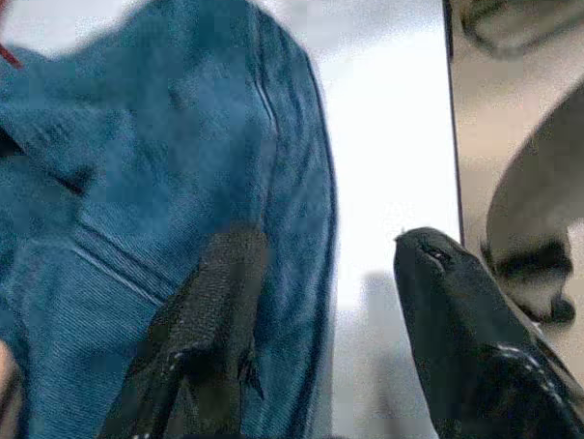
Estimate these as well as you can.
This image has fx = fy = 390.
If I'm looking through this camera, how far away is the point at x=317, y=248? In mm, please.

144mm

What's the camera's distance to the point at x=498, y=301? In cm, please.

6.7cm

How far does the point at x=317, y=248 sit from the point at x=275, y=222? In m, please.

0.018m

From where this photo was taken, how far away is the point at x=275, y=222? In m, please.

0.145m

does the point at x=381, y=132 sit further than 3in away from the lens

Yes

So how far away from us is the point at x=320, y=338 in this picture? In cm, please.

12.6cm

